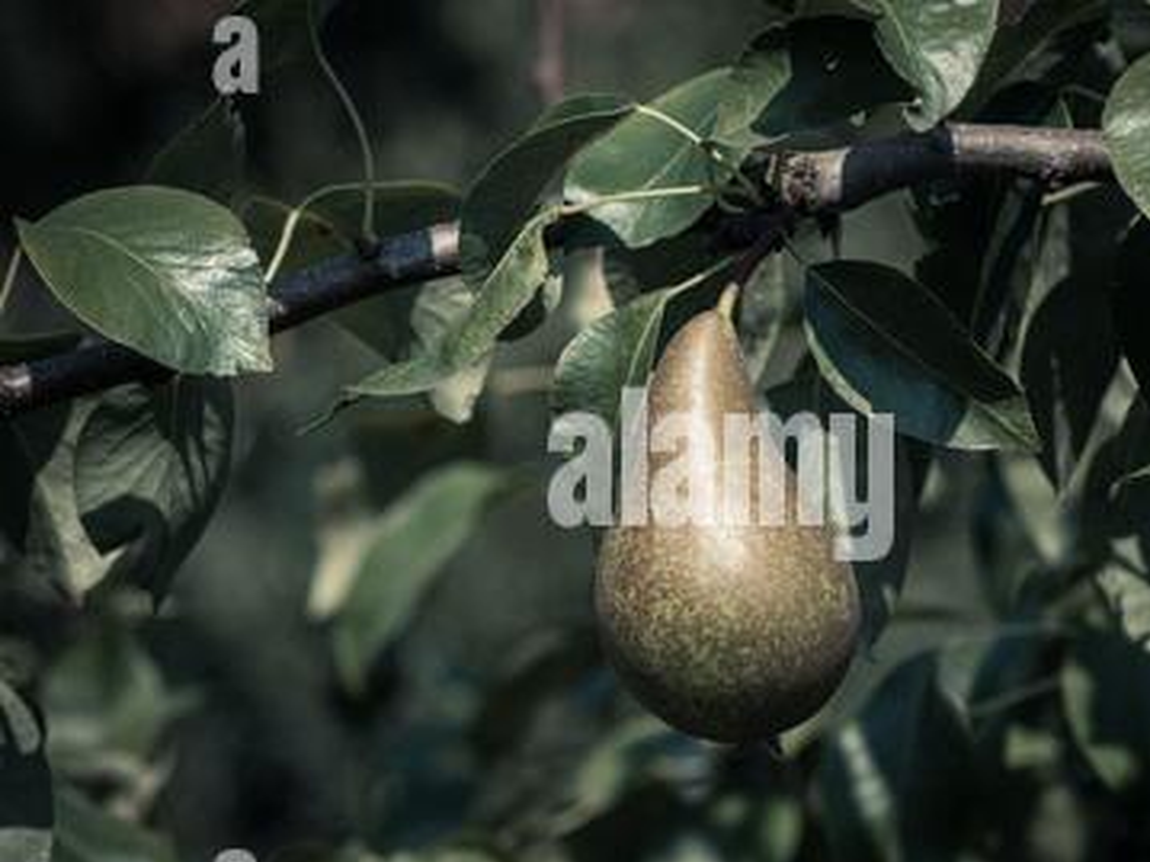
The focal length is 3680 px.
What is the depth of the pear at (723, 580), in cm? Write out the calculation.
Endpoints: (658, 358), (808, 720)
Real span ≈ 9.1 cm
Span in the image = √((808 - 658)² + (720 - 358)²) = 392 px
Depth = focal length · real span / span in the image = 3680 · 9.1 / 392 = 85.4 cm
